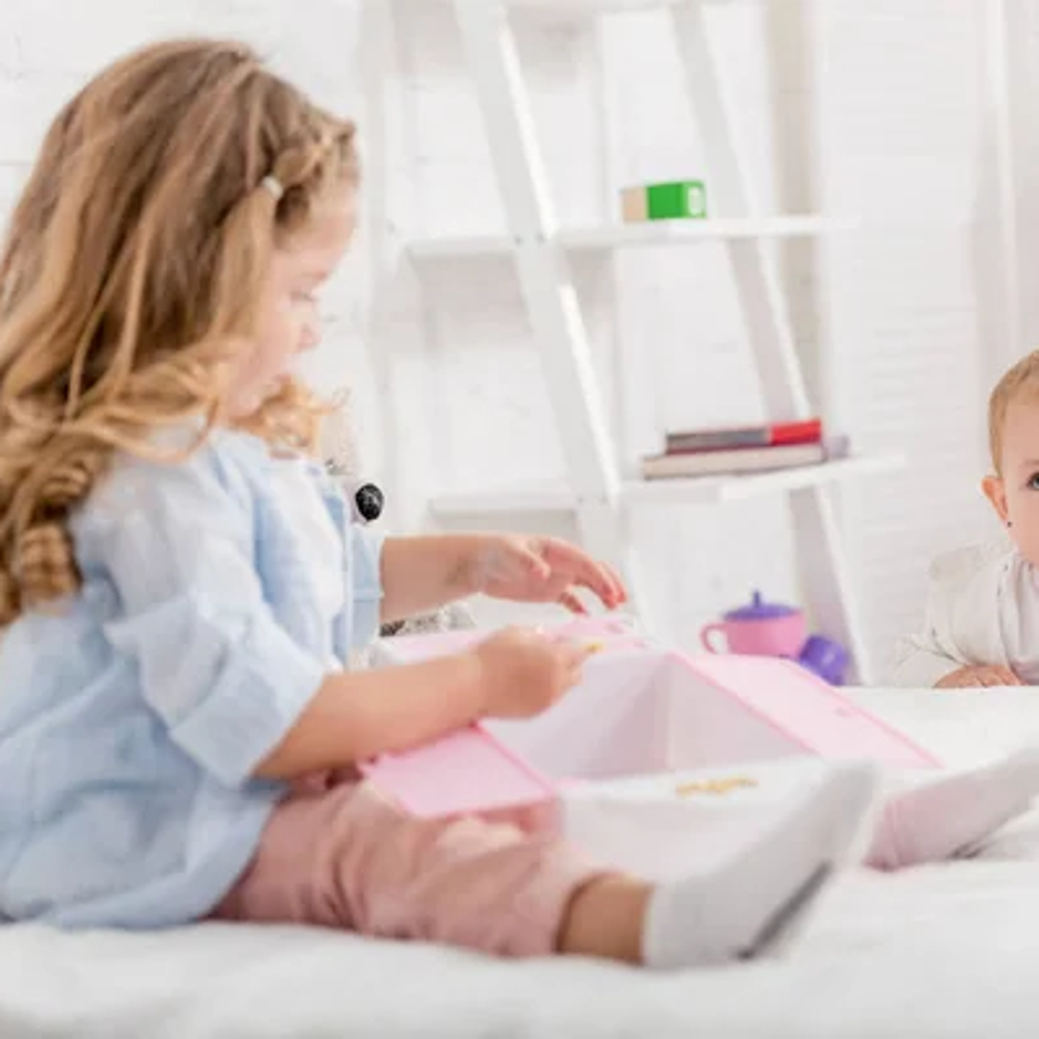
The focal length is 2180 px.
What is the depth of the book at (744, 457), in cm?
289.5
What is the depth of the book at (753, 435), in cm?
291.8
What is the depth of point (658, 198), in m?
2.87
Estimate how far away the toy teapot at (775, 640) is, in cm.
309.4
